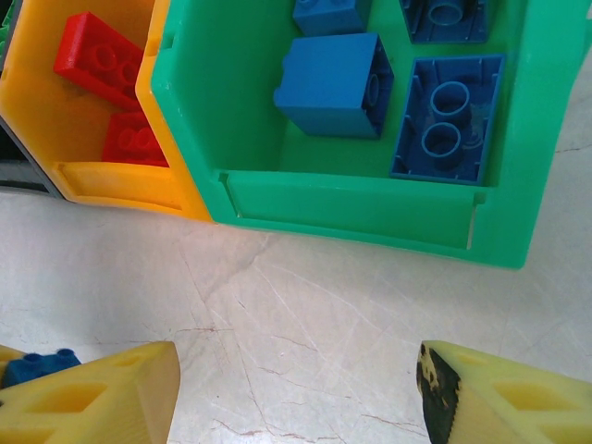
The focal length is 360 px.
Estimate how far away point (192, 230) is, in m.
0.214
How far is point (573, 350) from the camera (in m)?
0.122
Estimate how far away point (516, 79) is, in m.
0.077
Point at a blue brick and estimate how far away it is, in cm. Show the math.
Position in the image: (317, 18)
Edges: (293, 18), (368, 18)
Size in the image = 368 − 293 = 75 px
Real size ≈ 3.6 cm
Distance from the camera = focal length × real size ÷ size in the image = 360 × 3.6 ÷ 75 = 17.3 cm
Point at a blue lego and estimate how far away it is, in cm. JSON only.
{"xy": [334, 92], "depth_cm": 14.3}
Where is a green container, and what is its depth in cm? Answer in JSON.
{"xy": [265, 176], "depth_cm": 13.7}
